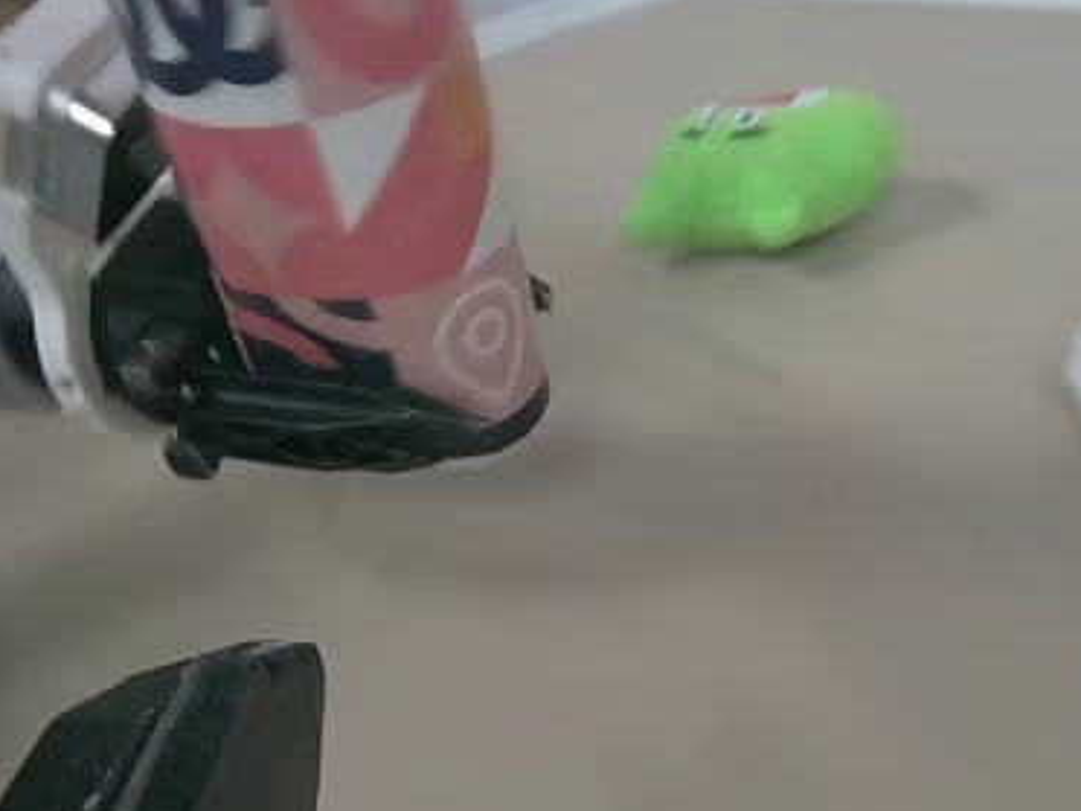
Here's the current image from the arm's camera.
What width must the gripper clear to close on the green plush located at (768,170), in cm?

I'd say 5.5 cm.

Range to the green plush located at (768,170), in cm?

Estimated at 43.2 cm.

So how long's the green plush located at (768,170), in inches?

Roughly 4.2 in at its longest.

